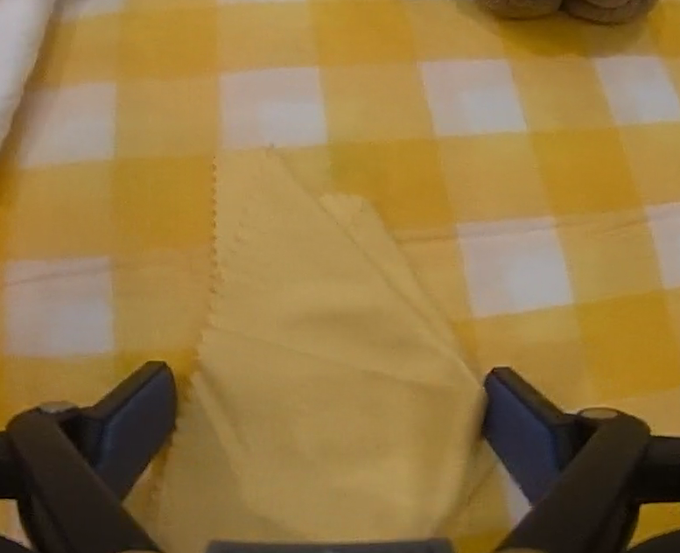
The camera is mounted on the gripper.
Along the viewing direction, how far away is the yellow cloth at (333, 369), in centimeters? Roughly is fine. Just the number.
16

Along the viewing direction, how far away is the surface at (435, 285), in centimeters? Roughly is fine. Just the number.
17

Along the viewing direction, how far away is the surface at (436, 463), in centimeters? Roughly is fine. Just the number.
15

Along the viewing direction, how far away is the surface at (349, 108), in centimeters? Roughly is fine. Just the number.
19

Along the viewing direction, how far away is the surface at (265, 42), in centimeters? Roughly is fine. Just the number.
19

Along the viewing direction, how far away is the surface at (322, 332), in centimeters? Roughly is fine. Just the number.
16

